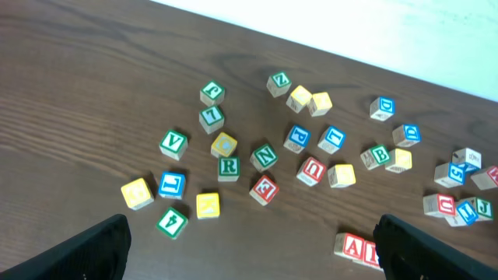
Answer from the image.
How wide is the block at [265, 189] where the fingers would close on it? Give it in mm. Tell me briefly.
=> Somewhere near 31 mm.
